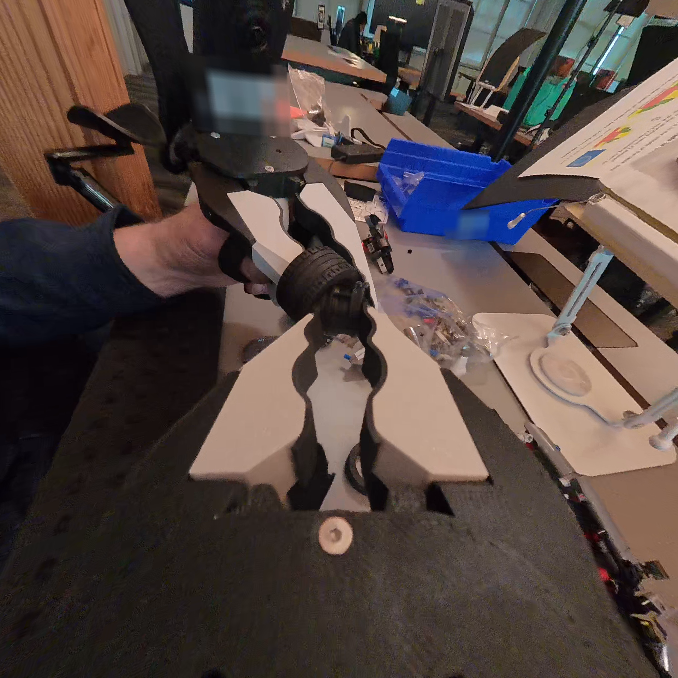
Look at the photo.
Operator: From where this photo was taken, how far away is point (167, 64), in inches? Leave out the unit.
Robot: 37.7
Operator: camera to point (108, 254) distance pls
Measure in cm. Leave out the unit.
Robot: 23.7
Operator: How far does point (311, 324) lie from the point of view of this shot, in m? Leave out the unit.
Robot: 0.119
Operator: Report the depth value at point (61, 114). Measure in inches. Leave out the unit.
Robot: 17.4
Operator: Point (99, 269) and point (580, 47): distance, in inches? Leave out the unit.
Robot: 320.9
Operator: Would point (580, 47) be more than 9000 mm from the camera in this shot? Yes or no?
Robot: No.
